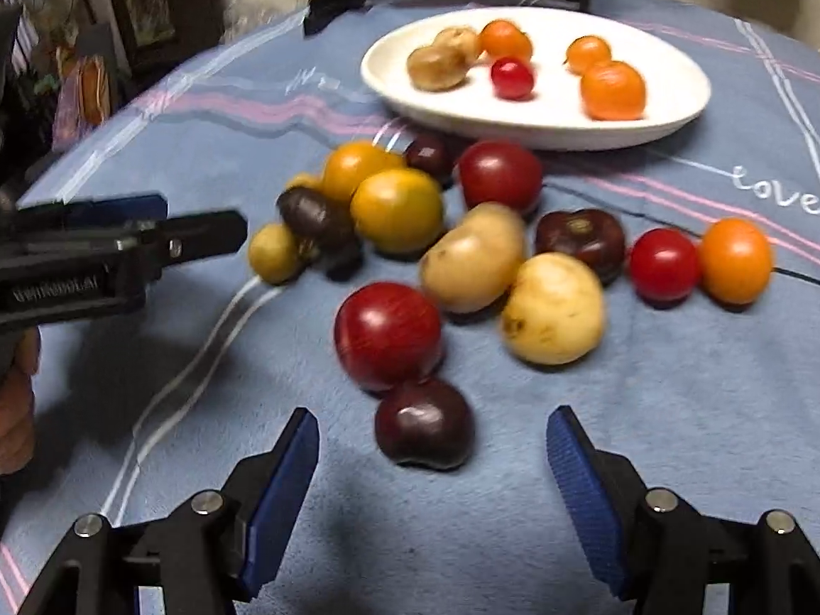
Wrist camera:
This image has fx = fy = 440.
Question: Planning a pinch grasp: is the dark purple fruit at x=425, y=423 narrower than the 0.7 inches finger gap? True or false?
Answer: false

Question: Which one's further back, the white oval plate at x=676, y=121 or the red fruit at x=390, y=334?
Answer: From the camera's viewpoint, the farther of the white oval plate at x=676, y=121 and the red fruit at x=390, y=334 is the white oval plate.

